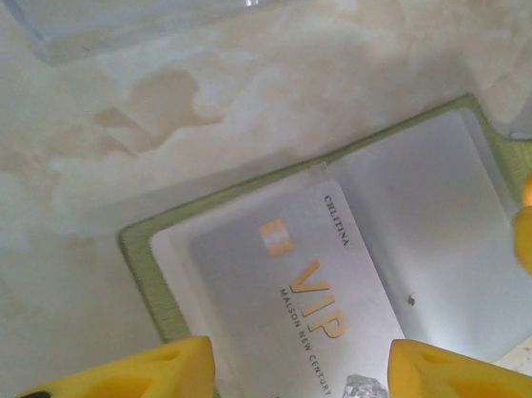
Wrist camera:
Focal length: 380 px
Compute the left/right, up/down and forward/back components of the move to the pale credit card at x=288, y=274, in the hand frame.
0.4 cm left, 0.1 cm up, 3.5 cm forward.
